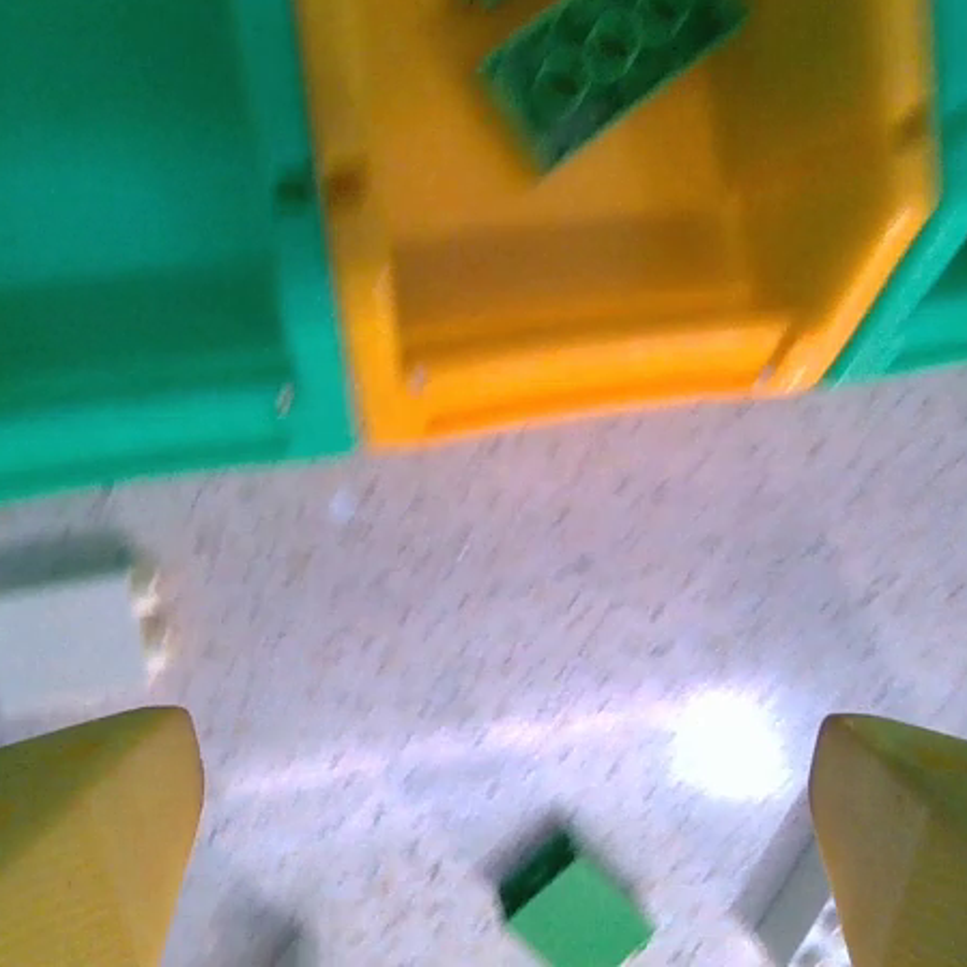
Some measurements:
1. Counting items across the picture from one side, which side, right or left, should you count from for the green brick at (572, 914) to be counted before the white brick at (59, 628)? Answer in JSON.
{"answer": "right"}
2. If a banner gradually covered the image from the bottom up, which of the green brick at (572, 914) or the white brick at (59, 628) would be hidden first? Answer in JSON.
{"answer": "the green brick"}
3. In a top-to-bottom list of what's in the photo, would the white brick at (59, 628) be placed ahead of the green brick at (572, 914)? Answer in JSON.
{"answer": "yes"}
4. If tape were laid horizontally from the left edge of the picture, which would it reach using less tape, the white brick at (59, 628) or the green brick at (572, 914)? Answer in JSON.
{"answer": "the white brick"}
